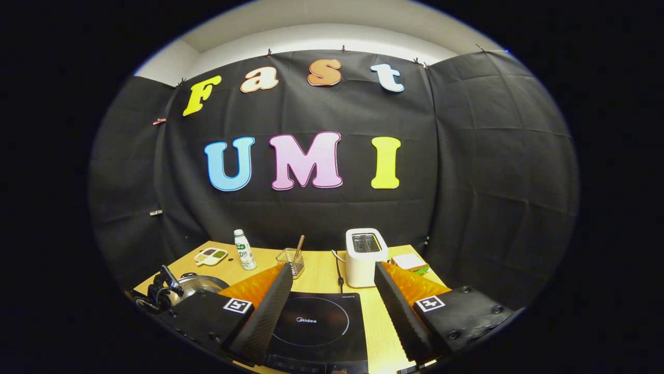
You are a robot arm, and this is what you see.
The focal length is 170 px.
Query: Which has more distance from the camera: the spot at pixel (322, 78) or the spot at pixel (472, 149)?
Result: spot at pixel (322, 78)
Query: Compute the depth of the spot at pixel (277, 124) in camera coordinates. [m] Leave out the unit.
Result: 0.80
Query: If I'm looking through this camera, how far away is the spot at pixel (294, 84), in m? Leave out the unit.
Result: 0.76
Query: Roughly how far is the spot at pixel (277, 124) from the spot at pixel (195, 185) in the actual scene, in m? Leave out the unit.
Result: 0.63
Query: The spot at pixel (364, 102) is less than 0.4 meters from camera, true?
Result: No.
